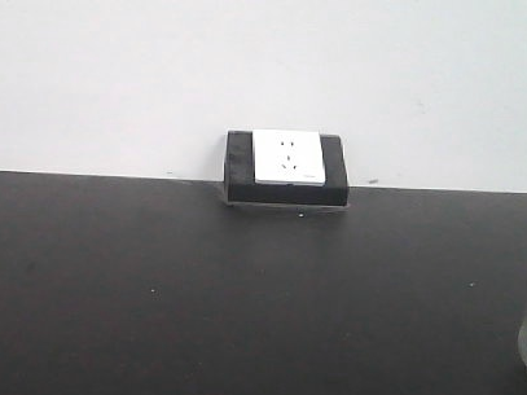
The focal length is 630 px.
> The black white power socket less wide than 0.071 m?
nope
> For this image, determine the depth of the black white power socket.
roughly 0.78 m
